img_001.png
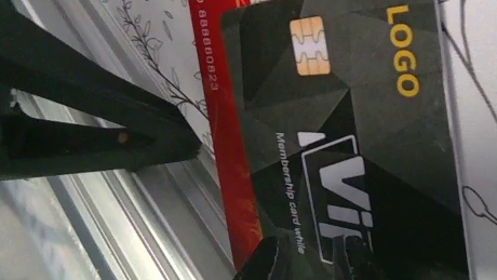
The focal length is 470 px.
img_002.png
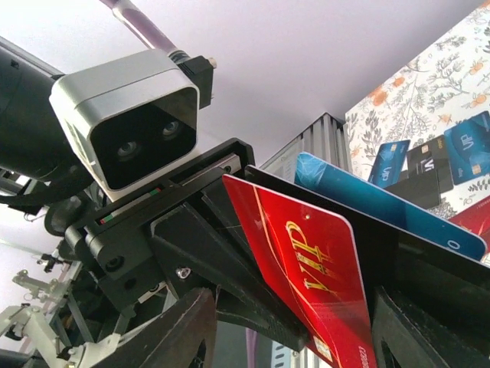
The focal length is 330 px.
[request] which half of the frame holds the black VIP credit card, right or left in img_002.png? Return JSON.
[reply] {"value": "right"}
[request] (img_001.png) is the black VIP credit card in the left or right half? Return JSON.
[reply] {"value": "right"}
